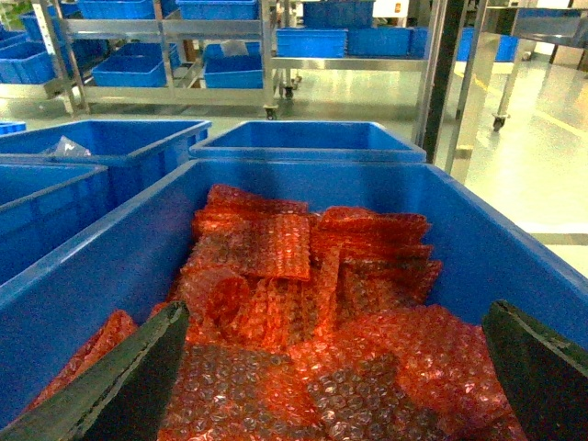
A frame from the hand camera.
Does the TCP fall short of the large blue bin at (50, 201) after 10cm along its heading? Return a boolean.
True
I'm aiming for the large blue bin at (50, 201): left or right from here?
Left.
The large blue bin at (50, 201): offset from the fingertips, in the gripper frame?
Left: 29.1cm, down: 10.8cm, forward: 28.6cm.
